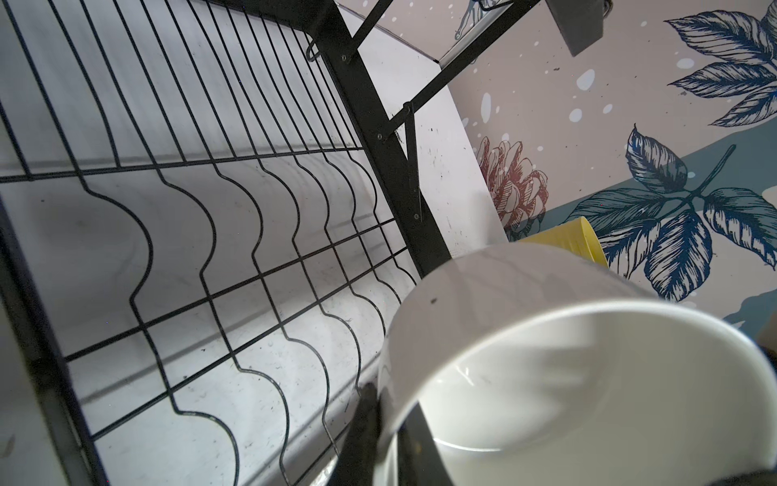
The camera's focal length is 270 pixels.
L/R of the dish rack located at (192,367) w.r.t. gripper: Left.
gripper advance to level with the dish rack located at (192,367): 0.06 meters.
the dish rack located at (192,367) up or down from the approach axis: Down.
